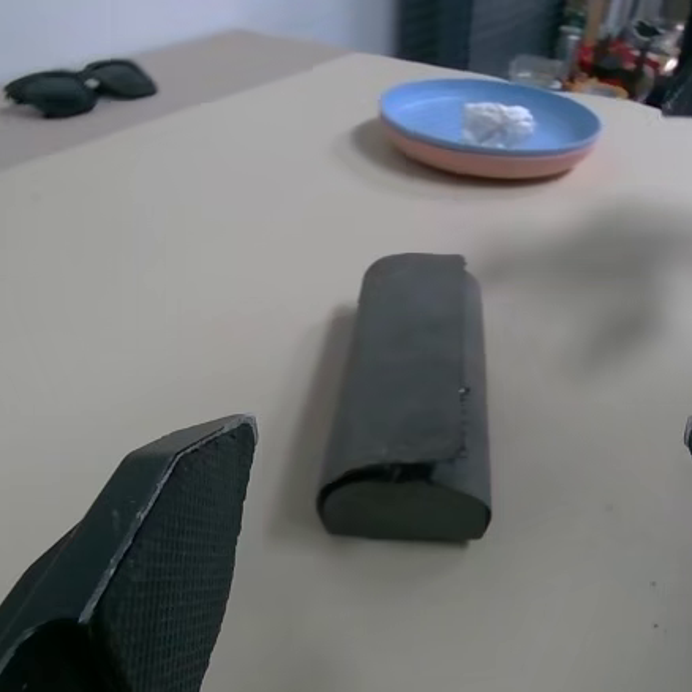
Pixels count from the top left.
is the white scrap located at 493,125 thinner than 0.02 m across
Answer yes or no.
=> No.
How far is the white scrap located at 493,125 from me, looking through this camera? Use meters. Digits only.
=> 0.49
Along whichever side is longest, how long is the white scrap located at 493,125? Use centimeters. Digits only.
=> 6
